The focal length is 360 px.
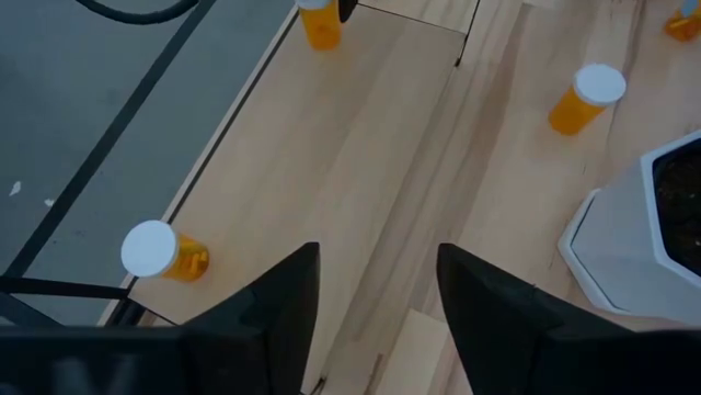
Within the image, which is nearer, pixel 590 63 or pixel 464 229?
pixel 464 229

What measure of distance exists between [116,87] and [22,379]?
6.258 feet

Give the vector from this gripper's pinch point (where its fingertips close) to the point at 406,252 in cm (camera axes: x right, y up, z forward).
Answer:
(4.6, -3.5, 26.2)

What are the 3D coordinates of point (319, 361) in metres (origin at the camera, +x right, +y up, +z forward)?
(-0.029, -0.137, 0.301)

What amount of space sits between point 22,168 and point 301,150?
170.1cm

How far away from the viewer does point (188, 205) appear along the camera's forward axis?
35.8 centimetres

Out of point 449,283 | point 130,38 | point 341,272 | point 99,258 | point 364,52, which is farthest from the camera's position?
point 130,38

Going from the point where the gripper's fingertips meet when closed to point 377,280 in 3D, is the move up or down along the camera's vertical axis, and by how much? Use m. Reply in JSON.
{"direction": "down", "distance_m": 0.062}

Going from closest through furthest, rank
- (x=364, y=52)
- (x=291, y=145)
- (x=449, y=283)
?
1. (x=449, y=283)
2. (x=291, y=145)
3. (x=364, y=52)

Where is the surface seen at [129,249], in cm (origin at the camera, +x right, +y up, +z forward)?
(-17.5, -3.8, 27.5)

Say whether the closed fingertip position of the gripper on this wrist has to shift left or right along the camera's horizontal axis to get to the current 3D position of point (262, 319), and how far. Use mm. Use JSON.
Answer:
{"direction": "left", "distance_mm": 26}

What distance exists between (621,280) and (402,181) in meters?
0.198

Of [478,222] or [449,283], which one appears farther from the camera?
[478,222]

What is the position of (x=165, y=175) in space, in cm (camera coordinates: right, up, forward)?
(-73.9, 10.3, 139.5)

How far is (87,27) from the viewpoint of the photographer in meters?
1.692

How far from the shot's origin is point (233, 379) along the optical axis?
0.044m

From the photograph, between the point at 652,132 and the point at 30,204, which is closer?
the point at 652,132

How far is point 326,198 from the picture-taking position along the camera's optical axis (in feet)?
1.147

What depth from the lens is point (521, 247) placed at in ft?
1.193

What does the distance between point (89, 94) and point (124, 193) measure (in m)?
0.549

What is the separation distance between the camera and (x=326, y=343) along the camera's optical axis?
30.6 cm

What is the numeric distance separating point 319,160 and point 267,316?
0.308 meters

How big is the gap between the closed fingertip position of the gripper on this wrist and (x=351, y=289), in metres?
0.219

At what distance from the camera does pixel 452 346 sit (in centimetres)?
34.0

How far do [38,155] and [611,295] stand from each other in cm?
194.7

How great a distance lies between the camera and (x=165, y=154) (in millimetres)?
1428

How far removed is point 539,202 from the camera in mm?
377
